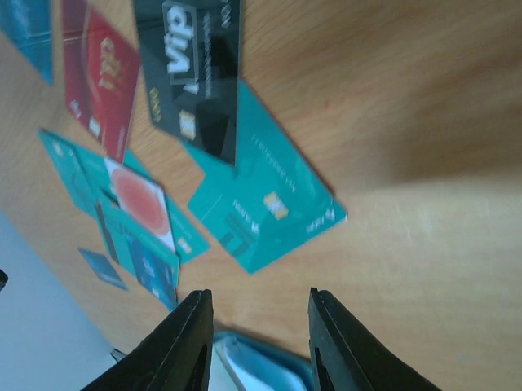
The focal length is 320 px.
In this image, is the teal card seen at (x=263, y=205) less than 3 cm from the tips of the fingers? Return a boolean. False
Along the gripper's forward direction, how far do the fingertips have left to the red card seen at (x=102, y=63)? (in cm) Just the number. 9.9
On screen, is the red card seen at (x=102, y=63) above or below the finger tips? Above
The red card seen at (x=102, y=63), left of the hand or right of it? left
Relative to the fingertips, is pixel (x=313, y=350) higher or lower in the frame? Lower
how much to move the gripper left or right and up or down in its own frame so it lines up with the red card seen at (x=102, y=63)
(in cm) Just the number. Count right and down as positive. (-7.9, -6.1)
